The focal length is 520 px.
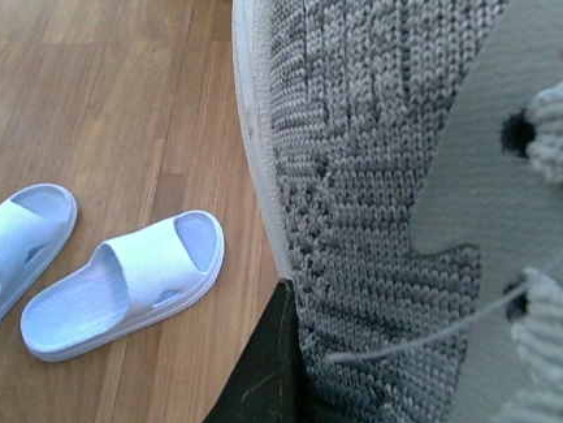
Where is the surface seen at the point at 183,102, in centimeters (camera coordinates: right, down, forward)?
(-13.8, -15.5, 72.7)

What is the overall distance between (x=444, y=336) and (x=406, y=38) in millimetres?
38

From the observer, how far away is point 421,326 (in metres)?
0.07

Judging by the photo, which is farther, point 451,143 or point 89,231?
point 89,231

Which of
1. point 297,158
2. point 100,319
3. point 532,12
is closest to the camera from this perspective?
point 532,12

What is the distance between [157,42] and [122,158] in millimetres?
216

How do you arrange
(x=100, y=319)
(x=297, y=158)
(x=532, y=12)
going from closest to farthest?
1. (x=532, y=12)
2. (x=297, y=158)
3. (x=100, y=319)

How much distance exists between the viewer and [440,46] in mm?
63

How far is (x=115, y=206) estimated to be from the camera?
0.65 meters

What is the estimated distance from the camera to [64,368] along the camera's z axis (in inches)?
21.81

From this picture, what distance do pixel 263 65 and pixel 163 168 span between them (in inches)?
23.79

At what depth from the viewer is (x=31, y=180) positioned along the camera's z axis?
0.67 metres

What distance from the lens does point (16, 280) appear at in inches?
22.66

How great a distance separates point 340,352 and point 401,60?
4.2 centimetres

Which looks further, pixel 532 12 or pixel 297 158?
pixel 297 158

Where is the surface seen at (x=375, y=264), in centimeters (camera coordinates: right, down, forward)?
(1.3, 0.7, 7.1)

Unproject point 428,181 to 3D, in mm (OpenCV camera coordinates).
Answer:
(18, -4, 65)

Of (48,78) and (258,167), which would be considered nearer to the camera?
(258,167)

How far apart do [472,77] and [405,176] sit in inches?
0.57

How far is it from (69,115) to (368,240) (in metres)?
0.73

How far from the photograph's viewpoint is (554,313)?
0.189 feet

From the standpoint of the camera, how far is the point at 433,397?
0.07m

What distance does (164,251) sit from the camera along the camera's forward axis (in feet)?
1.85
